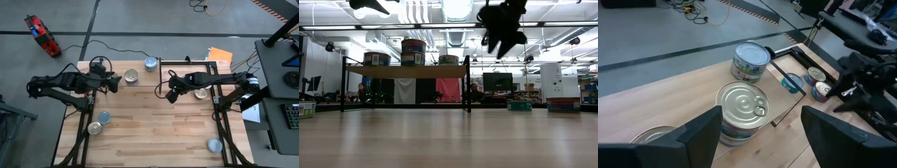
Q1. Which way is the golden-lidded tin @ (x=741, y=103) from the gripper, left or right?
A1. left

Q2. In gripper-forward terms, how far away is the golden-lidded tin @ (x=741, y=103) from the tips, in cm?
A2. around 11.2cm

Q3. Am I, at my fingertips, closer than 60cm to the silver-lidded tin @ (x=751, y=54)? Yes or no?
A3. yes

